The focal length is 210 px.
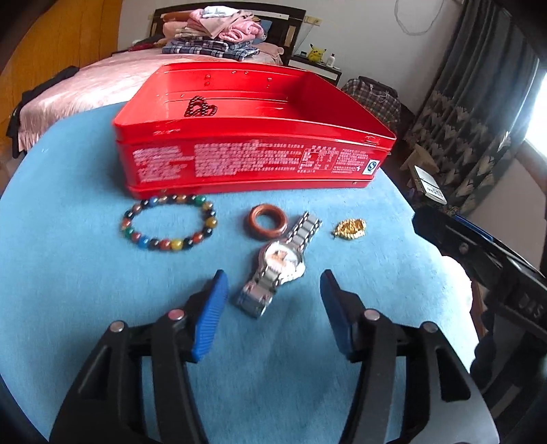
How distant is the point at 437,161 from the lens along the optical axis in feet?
3.985

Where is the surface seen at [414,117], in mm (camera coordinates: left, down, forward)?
(-1449, -1107, 1615)

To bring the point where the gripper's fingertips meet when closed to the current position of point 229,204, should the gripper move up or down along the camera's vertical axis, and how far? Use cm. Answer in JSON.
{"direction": "up", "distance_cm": 5.0}

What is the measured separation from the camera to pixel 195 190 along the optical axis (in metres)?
0.154

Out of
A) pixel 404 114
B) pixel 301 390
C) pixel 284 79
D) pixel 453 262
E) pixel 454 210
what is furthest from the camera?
pixel 404 114

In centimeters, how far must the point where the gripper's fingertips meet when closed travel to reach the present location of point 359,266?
7.0

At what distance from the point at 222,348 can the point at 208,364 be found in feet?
0.041

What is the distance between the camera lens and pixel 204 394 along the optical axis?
7.8 centimetres

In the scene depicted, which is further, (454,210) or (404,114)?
(404,114)

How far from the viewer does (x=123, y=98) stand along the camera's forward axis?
1.300ft

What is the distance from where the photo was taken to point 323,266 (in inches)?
5.71

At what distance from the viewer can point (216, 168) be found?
144mm

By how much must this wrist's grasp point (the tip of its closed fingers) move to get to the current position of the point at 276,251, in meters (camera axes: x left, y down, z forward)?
(-0.001, -0.018, -0.002)

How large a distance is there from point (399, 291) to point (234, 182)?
160 mm

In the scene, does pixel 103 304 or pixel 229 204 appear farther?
pixel 229 204

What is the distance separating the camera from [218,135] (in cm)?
12.3

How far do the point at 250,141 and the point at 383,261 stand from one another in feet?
0.464

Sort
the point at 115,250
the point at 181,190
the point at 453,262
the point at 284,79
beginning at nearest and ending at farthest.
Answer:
the point at 115,250 < the point at 181,190 < the point at 453,262 < the point at 284,79

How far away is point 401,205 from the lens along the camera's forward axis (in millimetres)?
218

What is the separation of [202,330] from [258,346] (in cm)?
5.2

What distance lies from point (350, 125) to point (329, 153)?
0.108 metres

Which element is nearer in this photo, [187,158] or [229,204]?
[187,158]

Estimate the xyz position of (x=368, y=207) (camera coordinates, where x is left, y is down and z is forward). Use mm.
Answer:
(-95, -17, 198)

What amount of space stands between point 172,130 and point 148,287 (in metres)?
0.097

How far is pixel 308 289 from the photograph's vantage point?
131 millimetres

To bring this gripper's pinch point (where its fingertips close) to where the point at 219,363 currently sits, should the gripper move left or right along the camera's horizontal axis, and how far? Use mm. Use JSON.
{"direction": "left", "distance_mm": 29}

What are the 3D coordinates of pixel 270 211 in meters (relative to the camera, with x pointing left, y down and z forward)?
(0.003, -0.010, 0.157)
